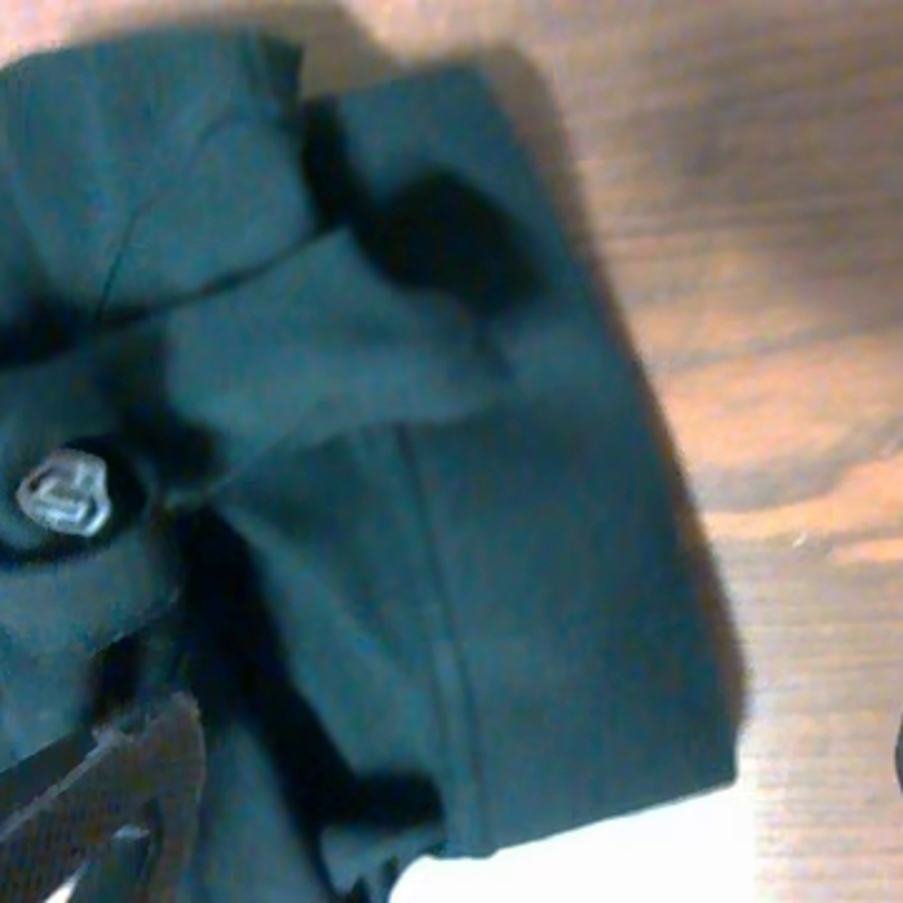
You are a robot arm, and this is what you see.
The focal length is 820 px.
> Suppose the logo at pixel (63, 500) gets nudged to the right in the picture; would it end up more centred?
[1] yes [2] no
1
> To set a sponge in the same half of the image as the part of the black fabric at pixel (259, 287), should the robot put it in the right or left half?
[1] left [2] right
1
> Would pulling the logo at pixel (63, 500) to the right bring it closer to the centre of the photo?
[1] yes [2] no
1
